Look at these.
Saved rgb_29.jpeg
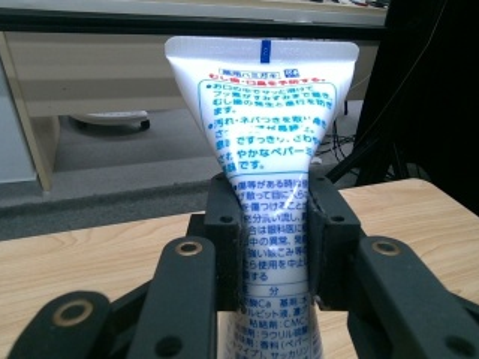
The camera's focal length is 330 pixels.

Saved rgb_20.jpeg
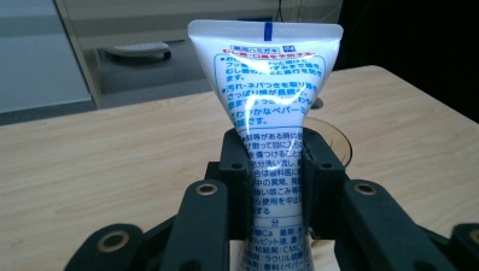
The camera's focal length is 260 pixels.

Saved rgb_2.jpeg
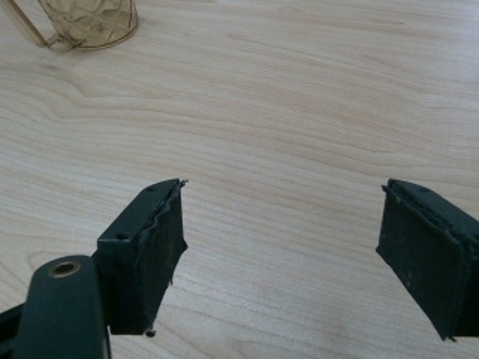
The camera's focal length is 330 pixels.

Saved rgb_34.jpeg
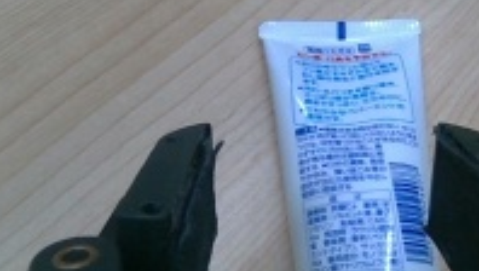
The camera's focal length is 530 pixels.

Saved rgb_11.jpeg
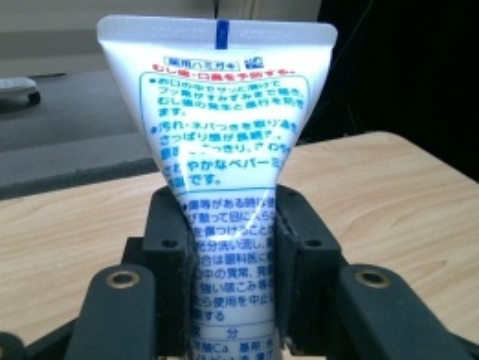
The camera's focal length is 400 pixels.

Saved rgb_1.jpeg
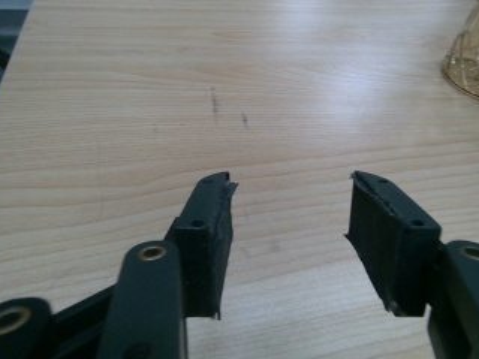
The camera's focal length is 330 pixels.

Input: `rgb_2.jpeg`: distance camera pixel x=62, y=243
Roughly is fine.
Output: 18 cm.
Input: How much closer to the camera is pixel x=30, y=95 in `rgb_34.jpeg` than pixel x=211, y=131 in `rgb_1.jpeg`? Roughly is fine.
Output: 3 cm.
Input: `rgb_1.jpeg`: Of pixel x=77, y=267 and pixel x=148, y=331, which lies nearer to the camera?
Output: Pixel x=148, y=331.
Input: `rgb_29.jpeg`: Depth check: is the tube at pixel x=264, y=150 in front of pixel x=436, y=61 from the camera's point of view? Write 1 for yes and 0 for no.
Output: 1
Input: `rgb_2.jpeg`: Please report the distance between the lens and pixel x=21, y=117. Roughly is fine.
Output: 24 cm.
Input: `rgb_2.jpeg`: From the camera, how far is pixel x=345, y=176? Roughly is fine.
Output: 18 cm.
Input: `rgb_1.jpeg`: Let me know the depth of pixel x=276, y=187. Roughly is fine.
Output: 21 cm.
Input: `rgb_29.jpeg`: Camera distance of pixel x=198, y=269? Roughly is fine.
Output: 6 cm.
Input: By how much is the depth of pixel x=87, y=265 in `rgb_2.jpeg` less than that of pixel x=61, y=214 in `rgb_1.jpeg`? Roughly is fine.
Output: 11 cm.
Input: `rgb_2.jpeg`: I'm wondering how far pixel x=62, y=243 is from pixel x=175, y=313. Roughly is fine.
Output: 8 cm.
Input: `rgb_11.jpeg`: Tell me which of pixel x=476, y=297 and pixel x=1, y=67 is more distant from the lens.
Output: Pixel x=1, y=67.
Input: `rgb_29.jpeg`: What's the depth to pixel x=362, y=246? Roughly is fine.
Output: 7 cm.
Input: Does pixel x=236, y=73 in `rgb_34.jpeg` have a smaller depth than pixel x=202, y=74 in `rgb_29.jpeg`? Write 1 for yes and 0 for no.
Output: 0
